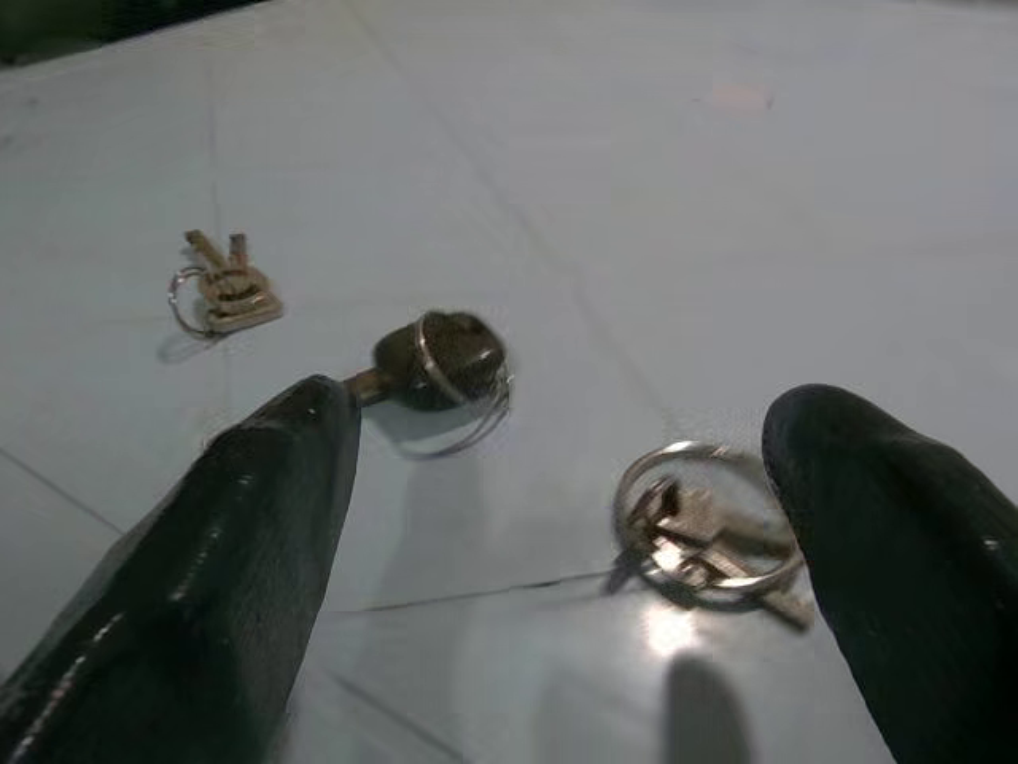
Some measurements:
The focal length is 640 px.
1. Determine whether the key @ <442, 362> is narrower than 7 centimeters.
yes
2. i need the depth for the key @ <442, 362>
around 15.6 centimeters
